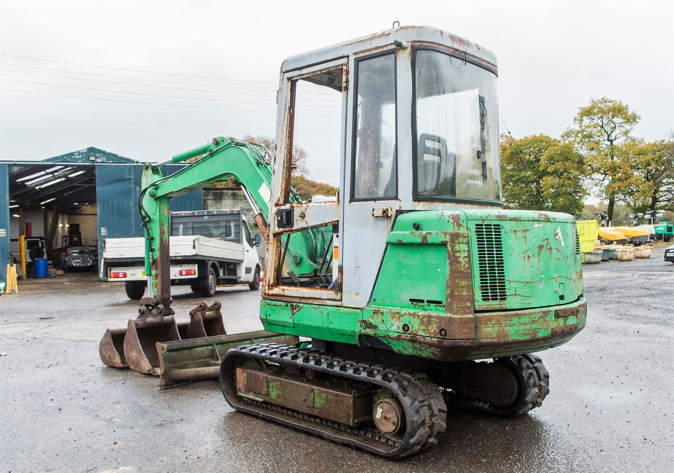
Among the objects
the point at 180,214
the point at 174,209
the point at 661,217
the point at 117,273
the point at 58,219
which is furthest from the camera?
the point at 661,217

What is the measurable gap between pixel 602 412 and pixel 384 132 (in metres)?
3.34

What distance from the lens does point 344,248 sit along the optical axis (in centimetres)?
441

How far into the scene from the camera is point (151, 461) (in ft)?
13.9

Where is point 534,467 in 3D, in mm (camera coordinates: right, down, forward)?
(1382, 1623, 4008)

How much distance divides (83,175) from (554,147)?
123 feet

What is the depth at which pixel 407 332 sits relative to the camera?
12.9ft

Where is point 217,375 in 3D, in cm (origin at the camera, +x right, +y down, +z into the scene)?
(-133, 155, 635)

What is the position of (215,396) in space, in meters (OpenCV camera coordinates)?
(-1.27, 1.67, 5.97)

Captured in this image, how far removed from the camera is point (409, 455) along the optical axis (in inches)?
165

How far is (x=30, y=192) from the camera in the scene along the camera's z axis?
31047 millimetres

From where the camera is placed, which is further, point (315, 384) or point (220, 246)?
point (220, 246)

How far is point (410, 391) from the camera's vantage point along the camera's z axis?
13.2 feet

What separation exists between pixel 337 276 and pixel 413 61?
1.72 m

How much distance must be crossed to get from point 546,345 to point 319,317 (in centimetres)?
172

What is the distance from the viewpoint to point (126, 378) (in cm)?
685

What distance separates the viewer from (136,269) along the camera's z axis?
16.1 meters

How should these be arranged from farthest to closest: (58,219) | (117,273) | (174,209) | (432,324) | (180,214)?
(58,219) → (174,209) → (180,214) → (117,273) → (432,324)

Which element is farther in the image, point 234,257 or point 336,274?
point 234,257

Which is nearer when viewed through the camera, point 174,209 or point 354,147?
point 354,147

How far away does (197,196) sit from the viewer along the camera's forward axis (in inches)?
1135

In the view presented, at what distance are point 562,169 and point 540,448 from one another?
48110mm

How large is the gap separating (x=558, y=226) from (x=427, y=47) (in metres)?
1.68
